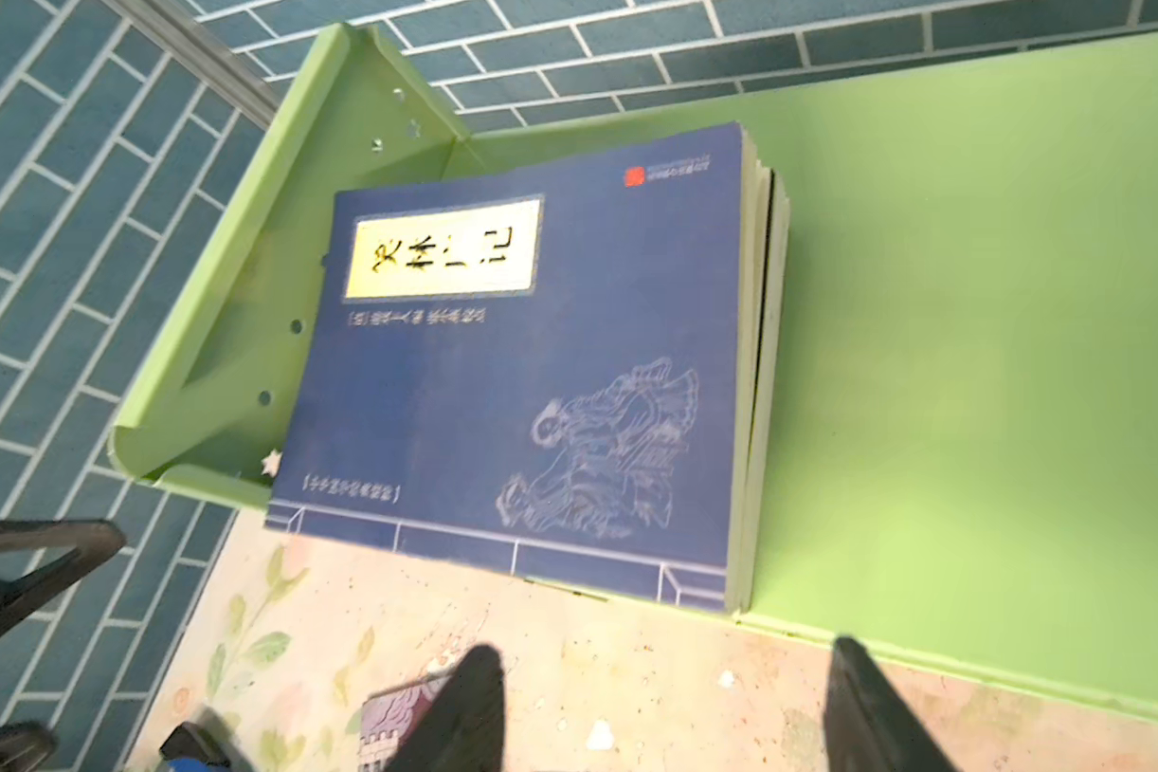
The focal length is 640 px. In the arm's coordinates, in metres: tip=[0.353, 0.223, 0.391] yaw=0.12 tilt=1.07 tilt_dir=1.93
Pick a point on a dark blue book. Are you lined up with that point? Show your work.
Dark blue book: at (533, 416)
Going straight down, the gripper lands at: (797, 704)
Offset right in the image ≈ -0.068 m
Offset up in the image ≈ 0.076 m
Image right, in the arm's axes = (cos(yaw), sin(yaw)) = (cos(0.12), sin(0.12)) = (0.993, 0.120)
Image up, in the arm's axes = (-sin(yaw), cos(yaw)) = (-0.120, 0.993)
Move = offset right × image right + offset up × image up = -0.068 × (0.993, 0.120) + 0.076 × (-0.120, 0.993) = (-0.077, 0.067) m
Target = tip + move = (0.353, 0.223) + (-0.077, 0.067) = (0.276, 0.290) m
Length of the move = √((-0.077)² + 0.067²) = 0.102 m
Lined up (within 0.02 m)? 0.102 ≥ 0.02, so no
